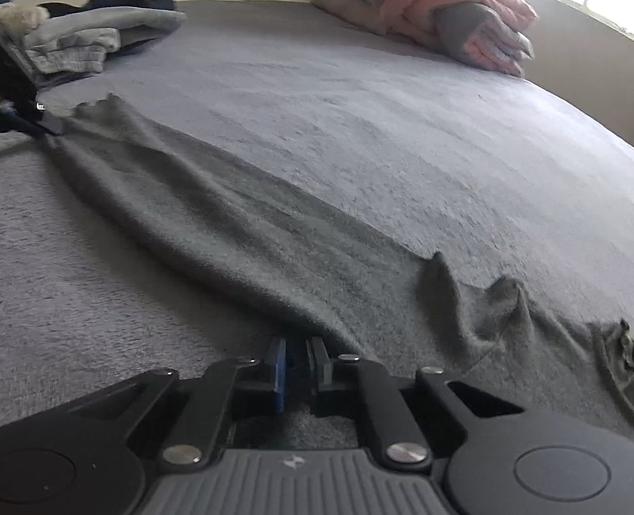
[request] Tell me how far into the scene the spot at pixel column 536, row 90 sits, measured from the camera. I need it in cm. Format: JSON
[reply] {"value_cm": 100.6}
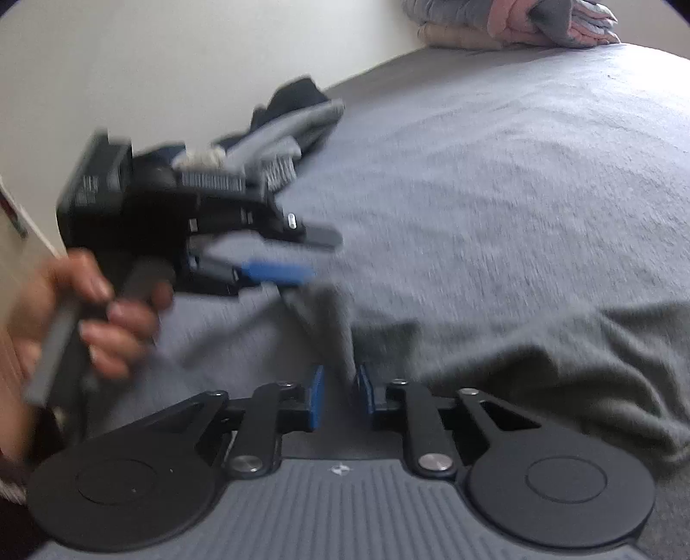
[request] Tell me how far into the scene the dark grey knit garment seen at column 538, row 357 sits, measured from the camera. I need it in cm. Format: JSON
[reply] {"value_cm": 11.5}
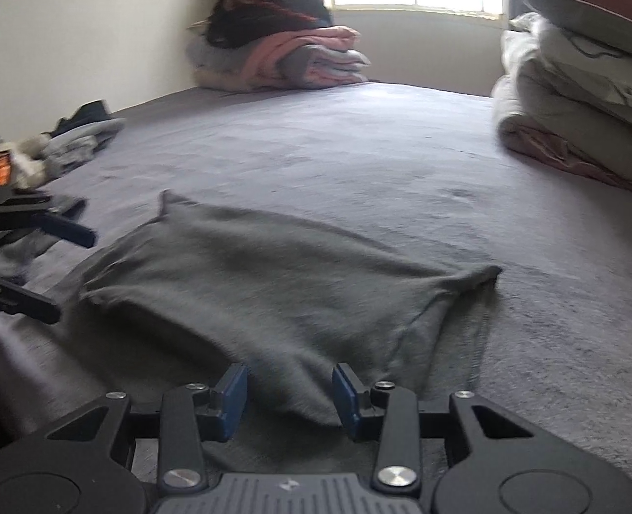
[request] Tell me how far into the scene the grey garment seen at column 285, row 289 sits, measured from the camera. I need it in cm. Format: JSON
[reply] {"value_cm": 28.5}
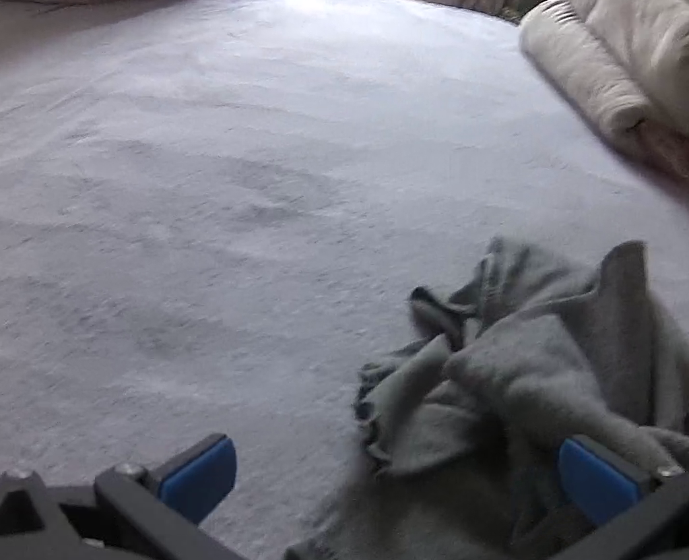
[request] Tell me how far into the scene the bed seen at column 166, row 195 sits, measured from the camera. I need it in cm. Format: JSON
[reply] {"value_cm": 35.3}
